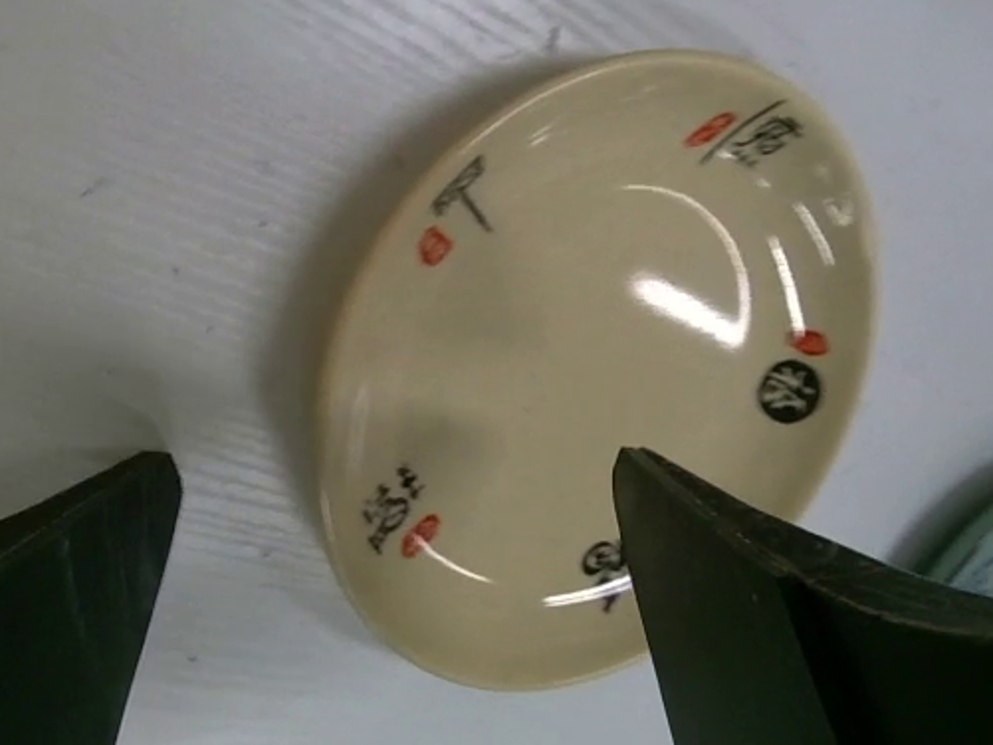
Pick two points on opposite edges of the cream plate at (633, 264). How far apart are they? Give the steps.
Actual size ≈ 14.9 cm
Edge pixels: (342, 584), (839, 140)
Apparent size = sqrt((839 - 342)^2 + (584 - 140)^2) = 666 px
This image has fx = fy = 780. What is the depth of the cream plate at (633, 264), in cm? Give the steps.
Distance from the camera = focal length * actual size / apparent size = 780 * 14.9 / 666 = 17.5 cm
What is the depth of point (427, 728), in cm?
20.7
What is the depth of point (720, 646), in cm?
9.6
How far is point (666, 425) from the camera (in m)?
0.203
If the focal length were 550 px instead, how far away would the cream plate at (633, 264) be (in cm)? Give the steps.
Distance from the camera = focal length * actual size / apparent size = 550 * 14.9 / 666 = 12.3 cm
